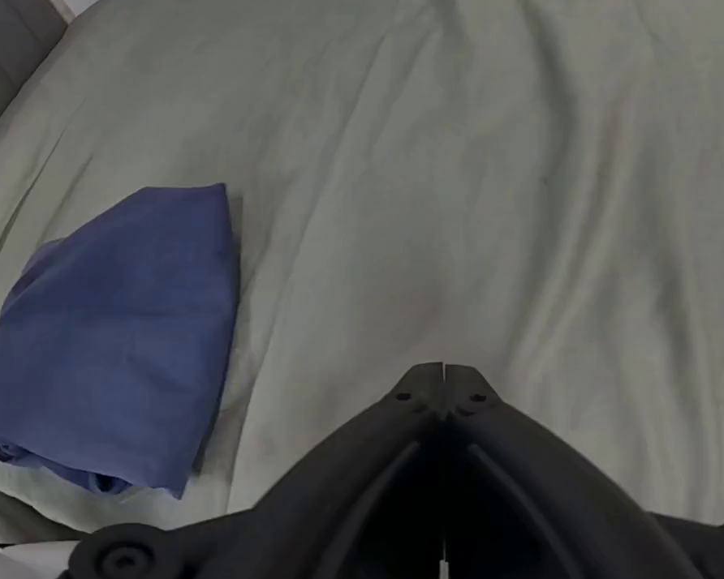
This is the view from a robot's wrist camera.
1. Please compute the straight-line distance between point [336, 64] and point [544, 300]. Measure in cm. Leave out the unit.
26.7
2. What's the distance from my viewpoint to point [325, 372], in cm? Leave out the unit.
23.8
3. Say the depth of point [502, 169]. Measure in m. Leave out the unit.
0.245
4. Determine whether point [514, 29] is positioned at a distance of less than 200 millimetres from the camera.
no
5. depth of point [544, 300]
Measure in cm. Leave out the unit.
20.6
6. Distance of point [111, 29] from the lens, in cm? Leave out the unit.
74.8
